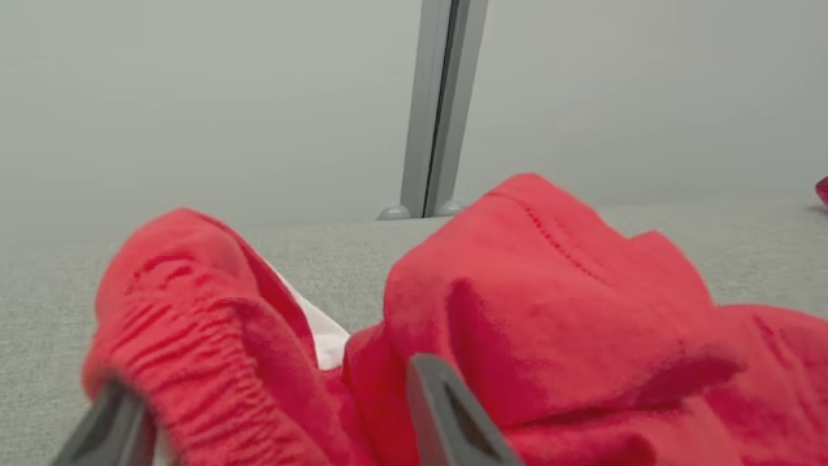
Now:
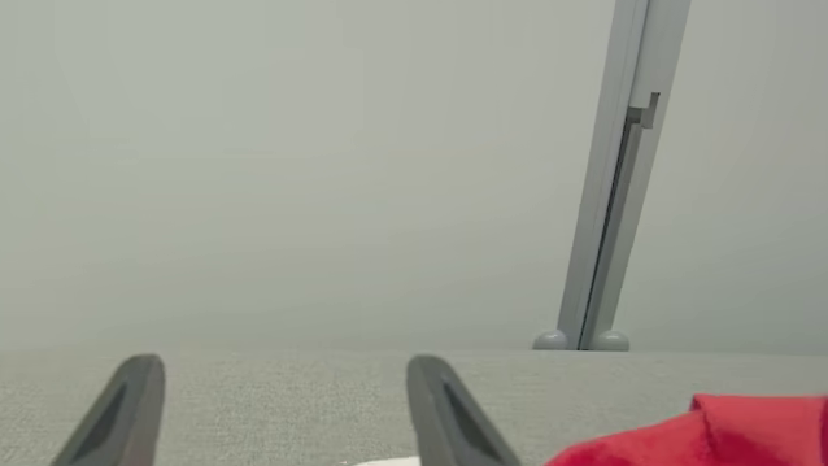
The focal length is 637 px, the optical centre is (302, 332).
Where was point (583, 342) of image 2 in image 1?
[427, 216]
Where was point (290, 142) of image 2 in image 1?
[88, 3]
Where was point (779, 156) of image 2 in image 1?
[605, 10]
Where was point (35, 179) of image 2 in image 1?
out of view
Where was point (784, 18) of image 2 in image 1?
out of view
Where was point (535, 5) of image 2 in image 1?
out of view
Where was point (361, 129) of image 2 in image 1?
out of view
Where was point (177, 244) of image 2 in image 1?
out of view
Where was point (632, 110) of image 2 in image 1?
out of view
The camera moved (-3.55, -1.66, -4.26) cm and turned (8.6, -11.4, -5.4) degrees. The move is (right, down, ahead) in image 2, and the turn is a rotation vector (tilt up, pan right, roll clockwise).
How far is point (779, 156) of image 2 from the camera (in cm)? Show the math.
Same point in image 1: (605, 10)
Lens distortion: too large to triangulate
Depth by eye: about 64.3 cm
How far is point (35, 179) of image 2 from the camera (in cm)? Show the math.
Same point in image 1: out of view, so can't triangulate
Depth by eye: about 71.0 cm
